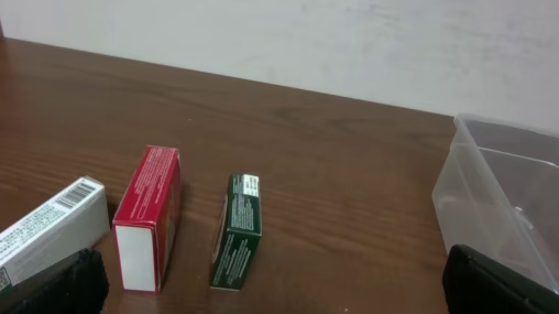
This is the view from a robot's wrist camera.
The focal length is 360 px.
Find the distance between the white box at pixel (x=64, y=226) and the camera. [centimeters] Tell me briefly.
Answer:
Close to 25.0 cm.
Looking at the image, is the white box at pixel (x=64, y=226) situated on the gripper's left or right? Tell me briefly.
Answer:
Should be left.
How big is the sideways gap from the hand to the red box at pixel (x=145, y=222), and which way in centimeters? Tell me briefly.
Answer:
7.7 cm to the left or so.
tool tip to the container at pixel (x=524, y=193), distance please
[centimeters] Tell me briefly.
Answer:
The container at pixel (x=524, y=193) is 41.4 cm away.
